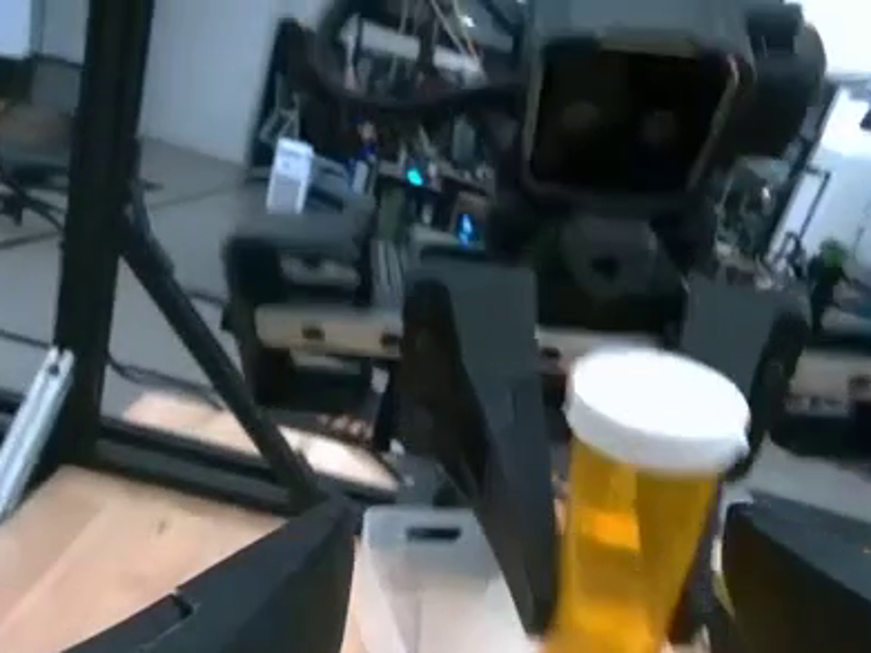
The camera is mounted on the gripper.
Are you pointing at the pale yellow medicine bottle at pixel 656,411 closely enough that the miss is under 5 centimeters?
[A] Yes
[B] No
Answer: [A] Yes
